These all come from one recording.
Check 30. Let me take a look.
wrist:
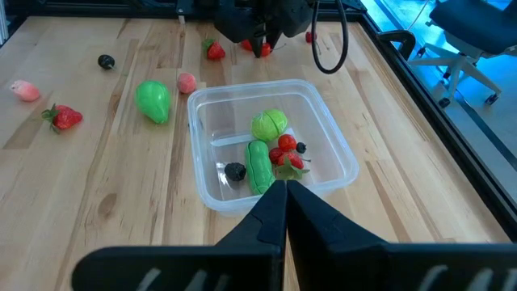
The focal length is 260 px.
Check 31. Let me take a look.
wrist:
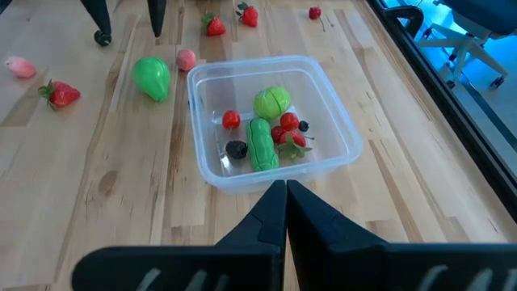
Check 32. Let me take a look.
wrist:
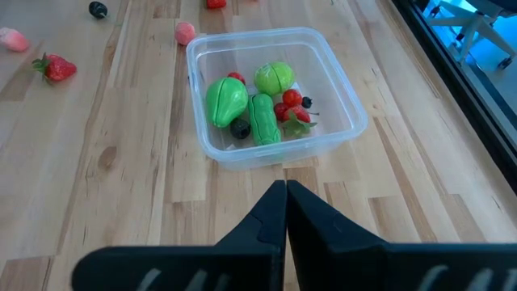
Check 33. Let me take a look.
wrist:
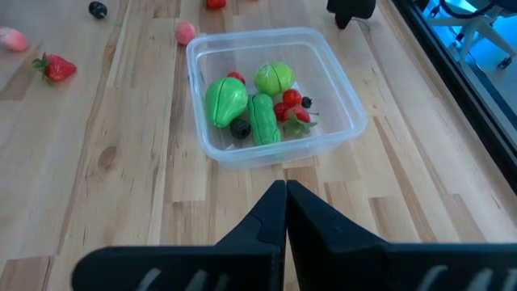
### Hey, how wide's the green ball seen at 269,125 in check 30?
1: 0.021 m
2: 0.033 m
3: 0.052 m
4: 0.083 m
3: 0.052 m

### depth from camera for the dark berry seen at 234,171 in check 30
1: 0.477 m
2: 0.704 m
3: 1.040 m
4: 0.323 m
4: 0.323 m

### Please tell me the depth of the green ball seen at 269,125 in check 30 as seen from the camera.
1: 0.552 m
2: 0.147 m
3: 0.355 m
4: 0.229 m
3: 0.355 m

